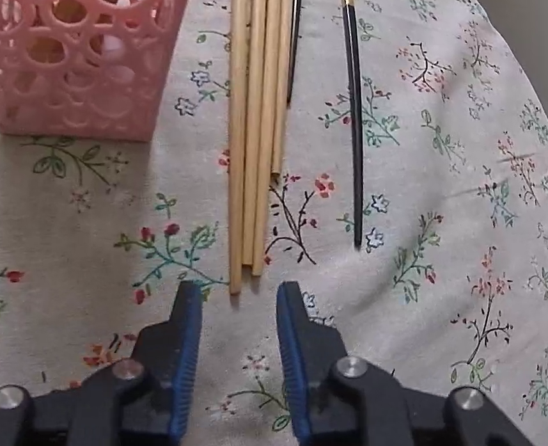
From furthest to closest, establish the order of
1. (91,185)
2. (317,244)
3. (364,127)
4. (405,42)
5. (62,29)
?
(405,42) → (364,127) → (317,244) → (91,185) → (62,29)

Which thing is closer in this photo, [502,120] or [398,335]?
[398,335]

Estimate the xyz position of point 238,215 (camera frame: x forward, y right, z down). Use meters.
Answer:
(0.153, -0.014, -0.003)

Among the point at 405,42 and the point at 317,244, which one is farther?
the point at 405,42

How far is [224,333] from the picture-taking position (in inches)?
5.48

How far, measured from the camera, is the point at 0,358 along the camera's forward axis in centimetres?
10.5

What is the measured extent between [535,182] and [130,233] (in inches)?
11.11

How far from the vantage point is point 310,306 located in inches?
6.06

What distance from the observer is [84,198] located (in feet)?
0.440

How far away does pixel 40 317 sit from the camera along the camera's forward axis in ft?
0.378

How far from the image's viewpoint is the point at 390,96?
21.5cm

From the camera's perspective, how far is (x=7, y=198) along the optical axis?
122 millimetres

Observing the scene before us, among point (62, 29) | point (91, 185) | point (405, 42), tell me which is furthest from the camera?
point (405, 42)

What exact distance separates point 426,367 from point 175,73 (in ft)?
0.590

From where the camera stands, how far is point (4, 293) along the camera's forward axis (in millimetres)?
112

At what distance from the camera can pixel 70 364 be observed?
0.376ft

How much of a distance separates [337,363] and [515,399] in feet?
0.603

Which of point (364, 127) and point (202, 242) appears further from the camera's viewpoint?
point (364, 127)

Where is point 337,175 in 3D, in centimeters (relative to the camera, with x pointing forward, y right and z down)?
(18.1, 3.0, -2.2)

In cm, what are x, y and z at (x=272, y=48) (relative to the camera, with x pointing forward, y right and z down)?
(18.7, 0.1, -8.9)

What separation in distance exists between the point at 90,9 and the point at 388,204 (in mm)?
152

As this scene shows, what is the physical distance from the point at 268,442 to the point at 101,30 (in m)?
0.148

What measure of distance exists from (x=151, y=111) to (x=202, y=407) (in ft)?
0.349
